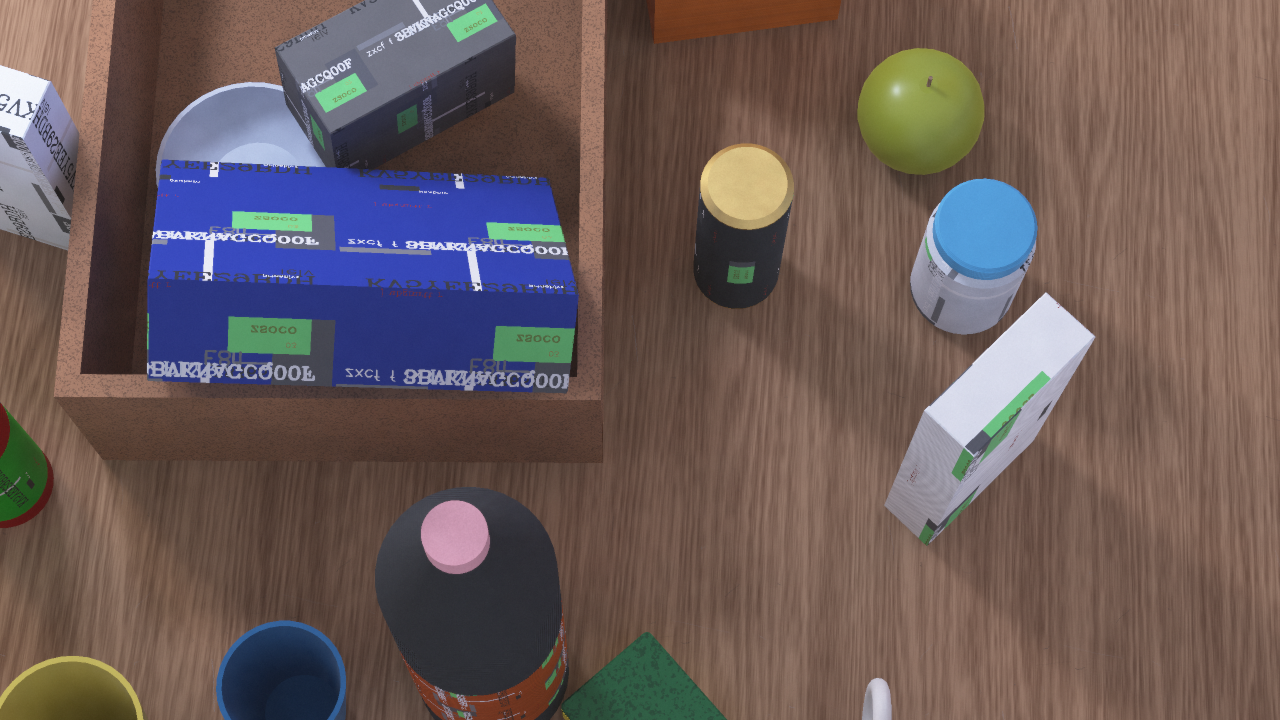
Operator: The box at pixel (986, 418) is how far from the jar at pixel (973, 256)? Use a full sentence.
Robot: The jar at pixel (973, 256) and the box at pixel (986, 418) sit about 0.15 m from each other.
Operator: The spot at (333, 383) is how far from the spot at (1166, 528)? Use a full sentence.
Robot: The spot at (1166, 528) and the spot at (333, 383) sit about 0.50 m from each other.
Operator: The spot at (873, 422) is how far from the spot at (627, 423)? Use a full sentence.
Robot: The spot at (627, 423) and the spot at (873, 422) sit about 0.15 m from each other.
